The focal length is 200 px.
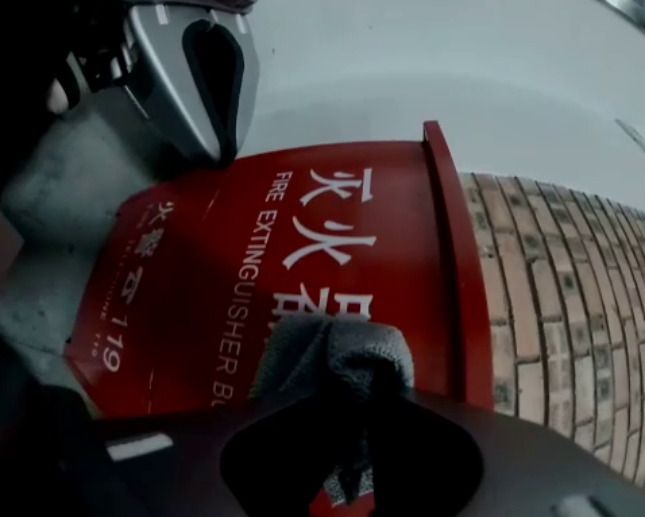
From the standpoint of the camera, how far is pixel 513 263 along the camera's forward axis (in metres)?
0.266

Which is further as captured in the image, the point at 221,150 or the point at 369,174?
the point at 369,174

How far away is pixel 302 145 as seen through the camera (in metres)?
0.449

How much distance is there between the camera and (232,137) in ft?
0.376

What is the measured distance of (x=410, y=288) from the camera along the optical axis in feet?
0.372

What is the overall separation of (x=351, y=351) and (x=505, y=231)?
0.406 m

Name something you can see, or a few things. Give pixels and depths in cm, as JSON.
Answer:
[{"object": "grey cloth", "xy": [336, 354], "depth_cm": 9.7}]

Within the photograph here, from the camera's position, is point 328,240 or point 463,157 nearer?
point 328,240

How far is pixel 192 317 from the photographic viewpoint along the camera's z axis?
152mm

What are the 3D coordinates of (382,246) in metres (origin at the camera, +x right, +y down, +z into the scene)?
(0.040, -0.009, 0.133)

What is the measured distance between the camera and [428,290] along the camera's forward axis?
109 millimetres

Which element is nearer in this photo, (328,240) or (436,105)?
(328,240)

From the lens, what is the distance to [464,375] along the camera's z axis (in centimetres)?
7.5

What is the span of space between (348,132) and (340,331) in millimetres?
429

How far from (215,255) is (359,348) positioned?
0.148 m

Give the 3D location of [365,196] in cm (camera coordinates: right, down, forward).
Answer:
(3.3, -5.0, 16.0)

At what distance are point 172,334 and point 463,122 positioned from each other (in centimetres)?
55.9

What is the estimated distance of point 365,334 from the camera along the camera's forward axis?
99 mm
